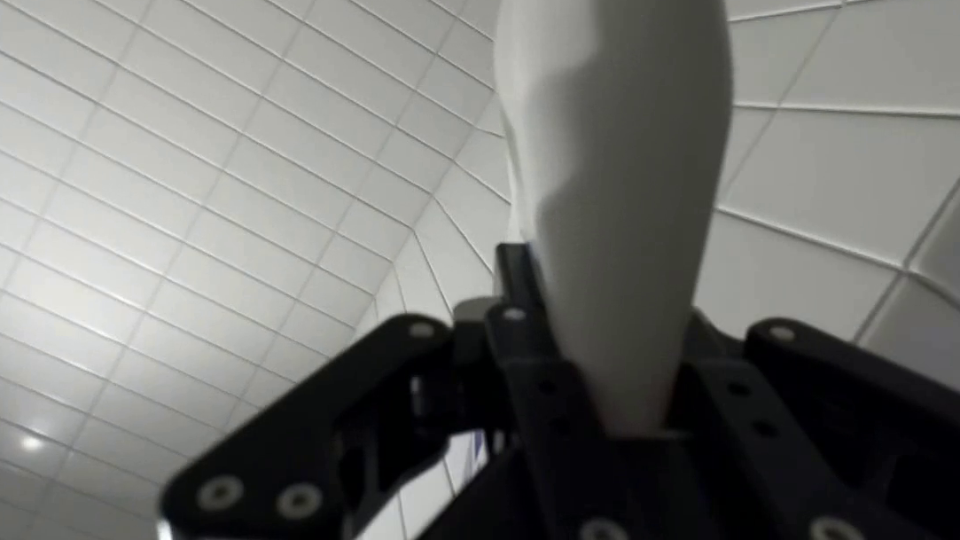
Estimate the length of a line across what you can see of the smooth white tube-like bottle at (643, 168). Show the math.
Real span ≈ 4.0 cm
Edge pixels: (511, 168), (719, 168)
Apparent span = 719 - 511 = 208 px
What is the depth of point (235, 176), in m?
1.063
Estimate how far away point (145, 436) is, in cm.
113.9
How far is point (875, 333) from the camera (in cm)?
26.7
